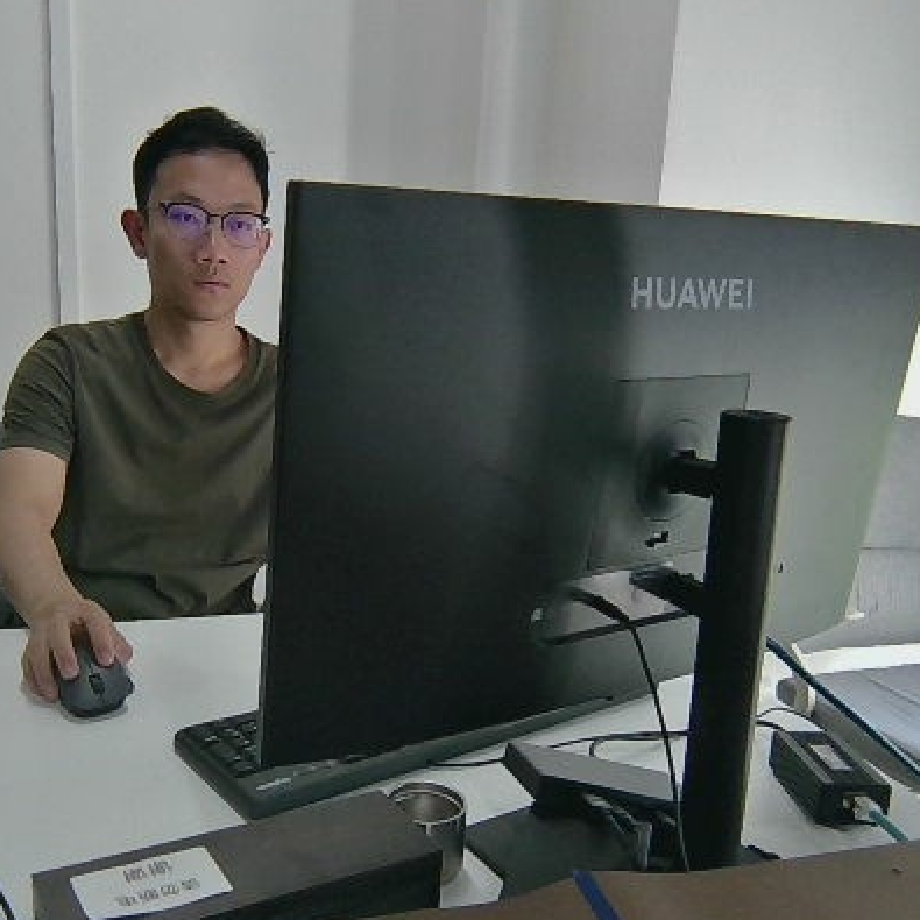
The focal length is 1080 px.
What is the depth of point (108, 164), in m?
2.168
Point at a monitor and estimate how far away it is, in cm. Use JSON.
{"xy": [504, 362], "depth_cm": 58.8}
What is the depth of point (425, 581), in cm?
60.9
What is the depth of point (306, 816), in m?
0.683
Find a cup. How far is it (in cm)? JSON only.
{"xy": [429, 804], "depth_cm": 74.6}
